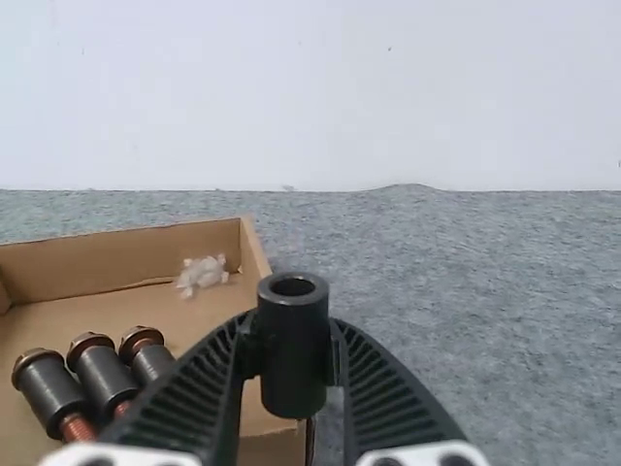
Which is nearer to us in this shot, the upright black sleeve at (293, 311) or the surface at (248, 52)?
the upright black sleeve at (293, 311)
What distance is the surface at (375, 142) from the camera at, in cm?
41.6 cm
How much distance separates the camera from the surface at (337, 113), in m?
0.404 m
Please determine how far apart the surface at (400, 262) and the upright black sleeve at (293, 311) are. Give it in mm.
205 mm
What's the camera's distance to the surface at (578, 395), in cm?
19.7 cm
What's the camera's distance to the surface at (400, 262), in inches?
12.0 in
